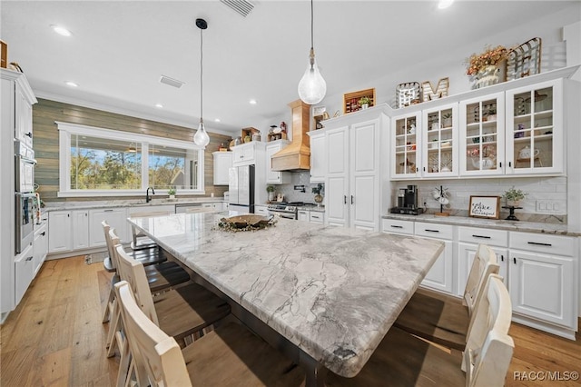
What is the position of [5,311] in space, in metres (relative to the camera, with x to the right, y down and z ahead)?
(-2.61, 1.08, 1.99)

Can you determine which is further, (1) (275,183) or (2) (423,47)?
(1) (275,183)

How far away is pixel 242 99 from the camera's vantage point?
4133mm

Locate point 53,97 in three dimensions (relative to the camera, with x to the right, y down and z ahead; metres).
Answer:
(-4.20, -1.70, 3.85)

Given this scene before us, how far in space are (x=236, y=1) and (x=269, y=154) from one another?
309 centimetres

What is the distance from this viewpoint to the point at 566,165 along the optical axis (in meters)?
1.99

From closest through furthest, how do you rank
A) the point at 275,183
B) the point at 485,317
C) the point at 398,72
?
the point at 485,317 → the point at 398,72 → the point at 275,183

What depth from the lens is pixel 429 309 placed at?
112 cm

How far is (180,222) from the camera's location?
6.78ft

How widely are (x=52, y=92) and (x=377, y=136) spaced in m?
5.43

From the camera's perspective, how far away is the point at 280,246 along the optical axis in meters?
1.26

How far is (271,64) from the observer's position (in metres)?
3.01

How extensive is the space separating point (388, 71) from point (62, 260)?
238 inches

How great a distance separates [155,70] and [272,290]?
12.1ft

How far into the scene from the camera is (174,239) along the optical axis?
1389 millimetres

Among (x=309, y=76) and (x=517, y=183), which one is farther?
(x=517, y=183)

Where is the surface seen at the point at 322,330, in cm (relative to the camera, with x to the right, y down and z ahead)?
(8, 33, 53)

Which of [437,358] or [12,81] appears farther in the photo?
[12,81]

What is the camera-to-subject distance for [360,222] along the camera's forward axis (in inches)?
121

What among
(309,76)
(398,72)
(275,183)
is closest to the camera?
(309,76)

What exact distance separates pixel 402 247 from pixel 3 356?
115 inches

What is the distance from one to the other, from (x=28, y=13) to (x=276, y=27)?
2.39 meters

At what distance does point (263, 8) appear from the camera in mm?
2066
